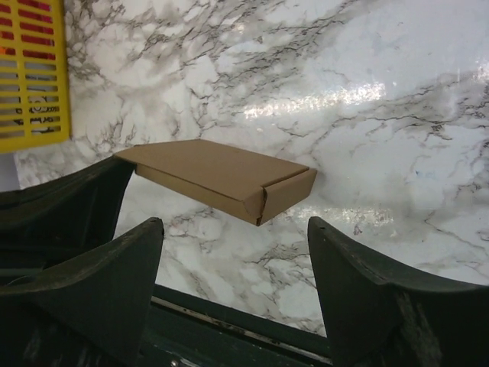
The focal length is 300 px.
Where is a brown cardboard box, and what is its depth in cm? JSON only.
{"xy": [250, 185], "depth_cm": 19.7}
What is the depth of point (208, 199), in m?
0.20
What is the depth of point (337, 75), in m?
0.23
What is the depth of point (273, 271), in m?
0.30
